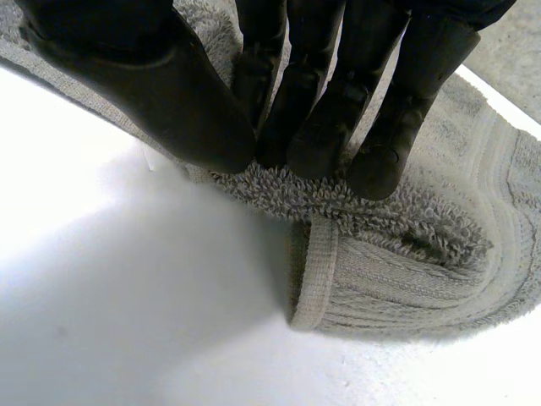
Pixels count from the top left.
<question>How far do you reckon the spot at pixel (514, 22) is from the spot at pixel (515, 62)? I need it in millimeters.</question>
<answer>58 millimetres</answer>
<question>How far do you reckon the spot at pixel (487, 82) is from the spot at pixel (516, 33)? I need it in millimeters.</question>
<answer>76 millimetres</answer>
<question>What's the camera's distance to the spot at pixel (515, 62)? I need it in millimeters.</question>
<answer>522 millimetres</answer>
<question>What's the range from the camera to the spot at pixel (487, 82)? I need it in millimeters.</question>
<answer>553 millimetres</answer>
